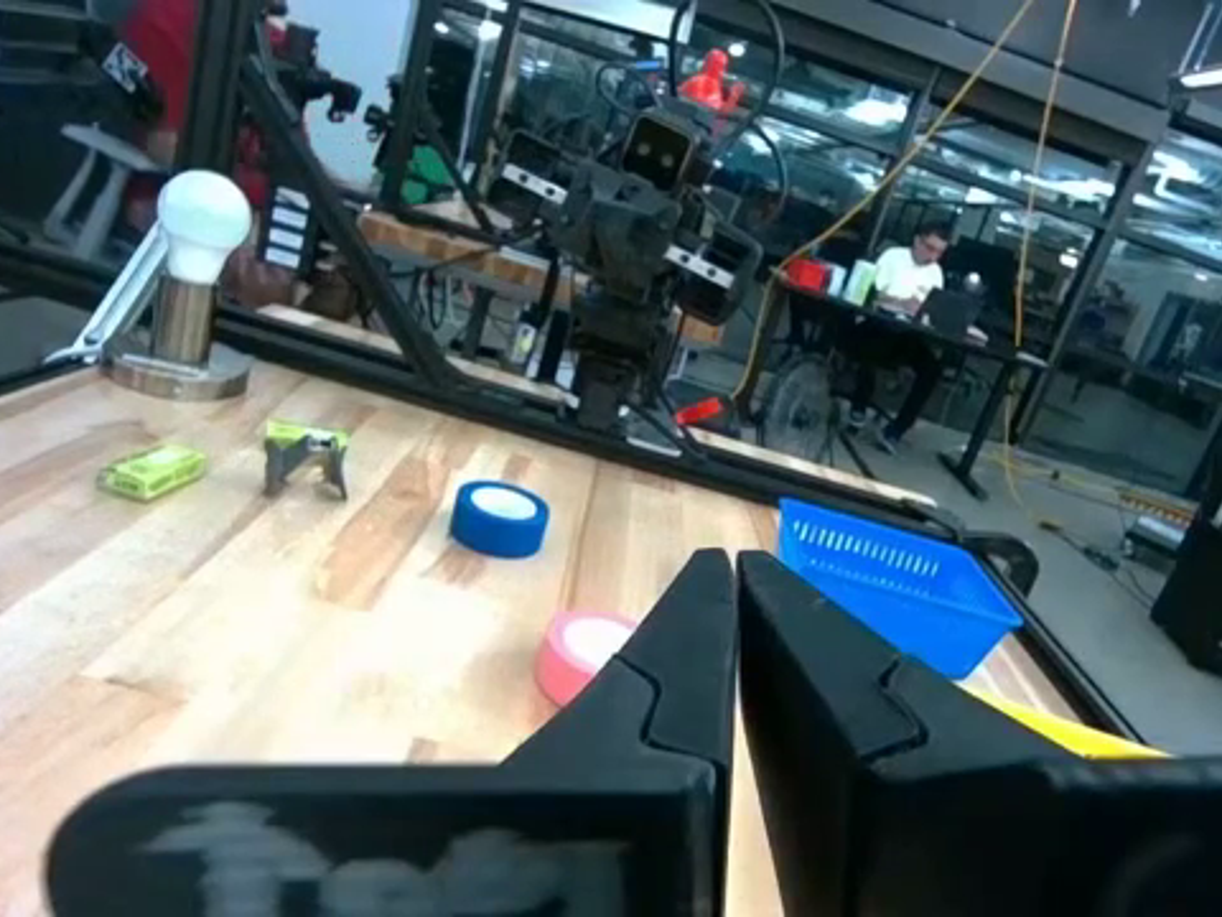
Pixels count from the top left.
1. I'm curious how wide the roll at (500, 518) is. [cm]
Approx. 5.7 cm
